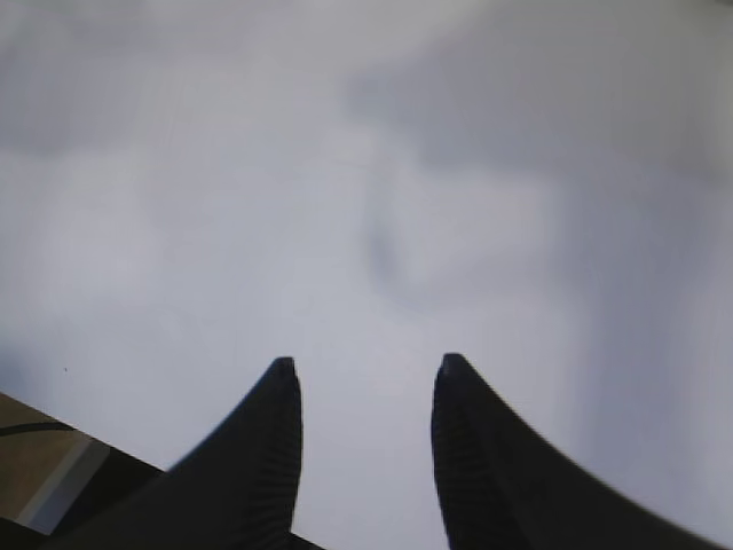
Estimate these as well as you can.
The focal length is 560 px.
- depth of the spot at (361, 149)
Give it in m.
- Roughly 0.297 m from the viewpoint.
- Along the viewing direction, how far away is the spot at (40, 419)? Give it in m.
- I'd estimate 0.360 m.
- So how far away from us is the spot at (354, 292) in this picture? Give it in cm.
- Approximately 30.7 cm.
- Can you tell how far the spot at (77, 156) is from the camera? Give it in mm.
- The spot at (77, 156) sits about 328 mm away.
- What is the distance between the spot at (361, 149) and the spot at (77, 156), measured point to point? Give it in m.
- Best guess: 0.168 m.
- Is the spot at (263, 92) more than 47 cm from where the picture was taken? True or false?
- False.
